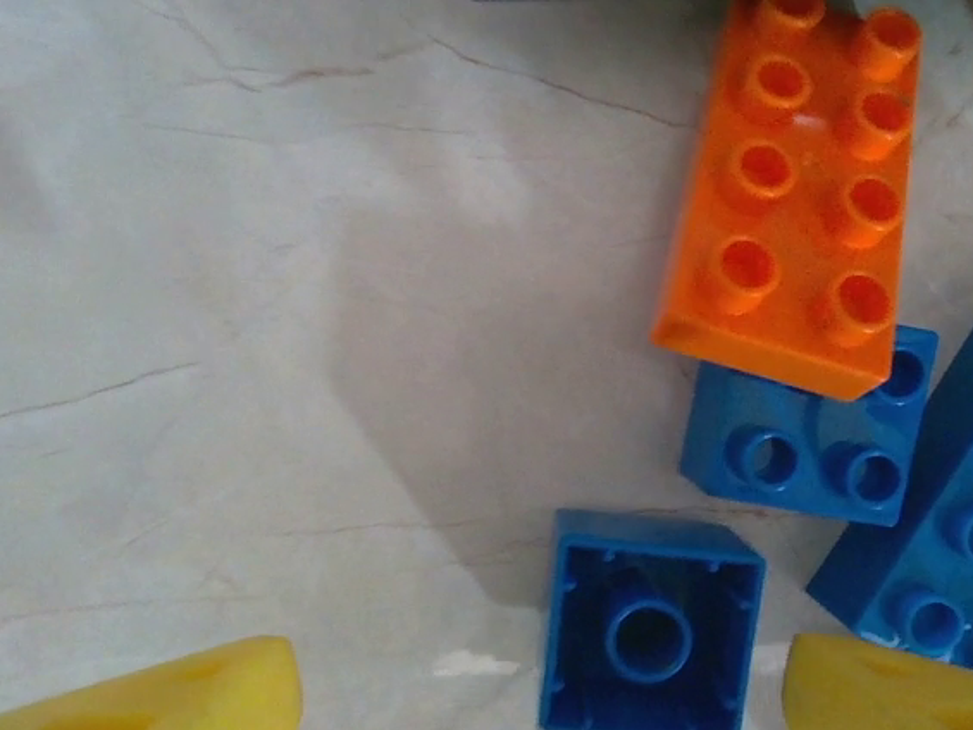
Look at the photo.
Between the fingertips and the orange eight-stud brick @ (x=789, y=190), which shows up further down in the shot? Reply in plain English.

In the shot, the fingertips appear further down.

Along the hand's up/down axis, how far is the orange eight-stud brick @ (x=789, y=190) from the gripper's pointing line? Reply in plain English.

The TCP, moving up or down in the tool frame to center on the orange eight-stud brick @ (x=789, y=190), needs to go 0.060 m up.

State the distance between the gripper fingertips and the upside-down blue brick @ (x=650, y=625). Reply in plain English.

The separation between the fingertips and the upside-down blue brick @ (x=650, y=625) measures 0.026 m.

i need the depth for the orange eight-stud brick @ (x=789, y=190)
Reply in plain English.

The orange eight-stud brick @ (x=789, y=190) appears at a camera distance of 0.092 m.

